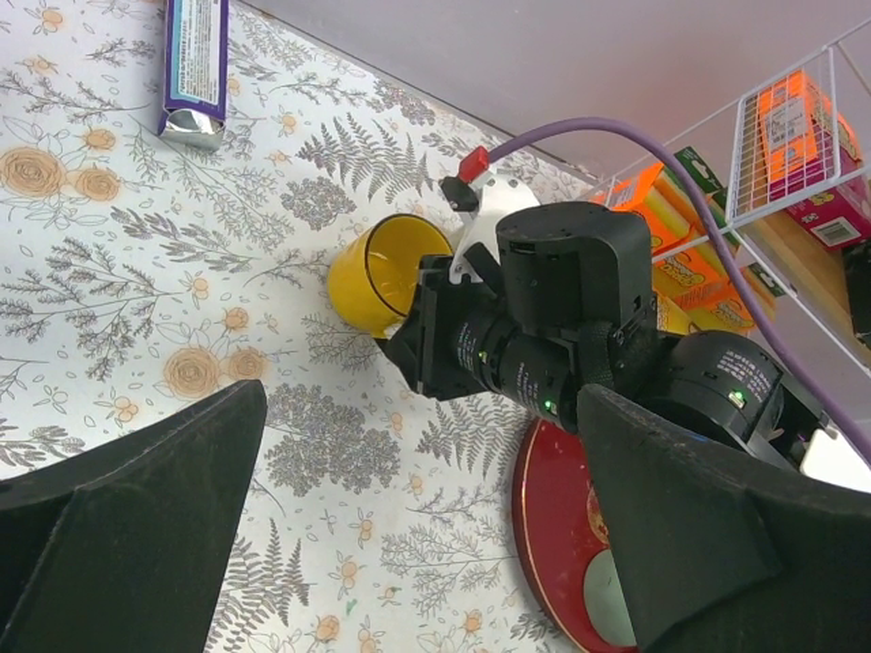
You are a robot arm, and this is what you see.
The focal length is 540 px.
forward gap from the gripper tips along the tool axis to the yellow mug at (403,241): 28.3 cm
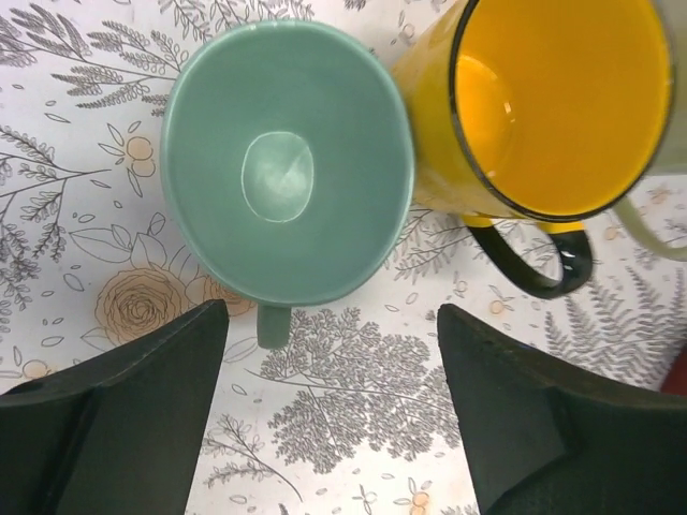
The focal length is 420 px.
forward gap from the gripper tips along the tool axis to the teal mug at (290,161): 8.1 cm
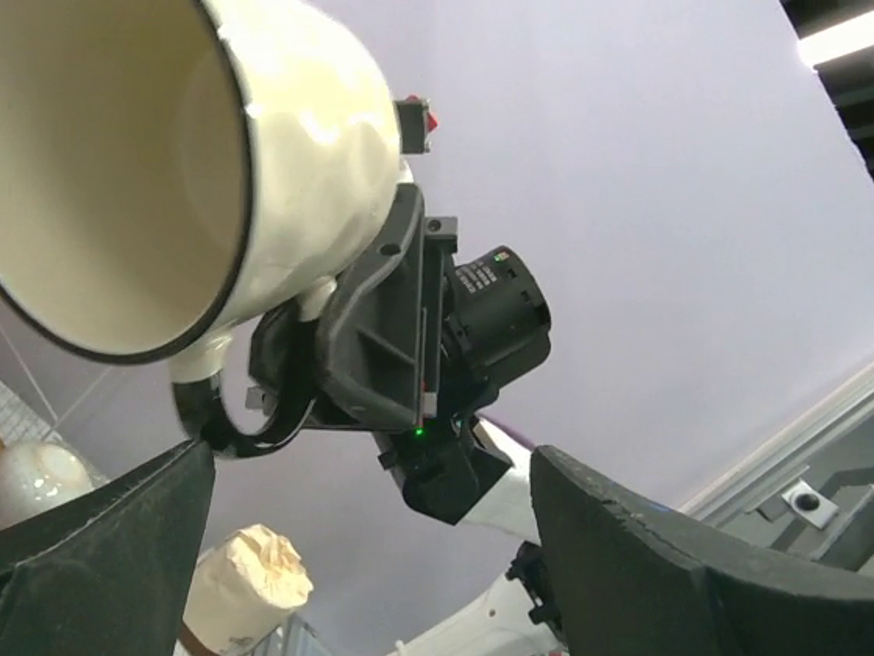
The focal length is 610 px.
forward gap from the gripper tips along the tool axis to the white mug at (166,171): 6.0 cm
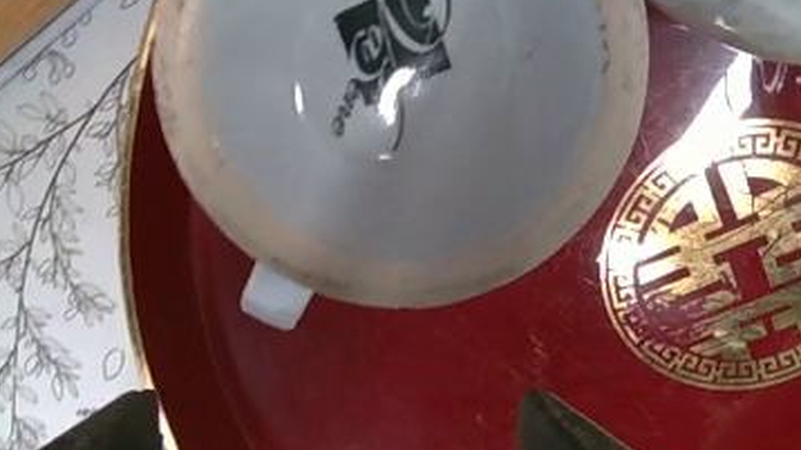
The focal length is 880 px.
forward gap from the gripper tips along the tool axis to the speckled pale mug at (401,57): 2.4 cm
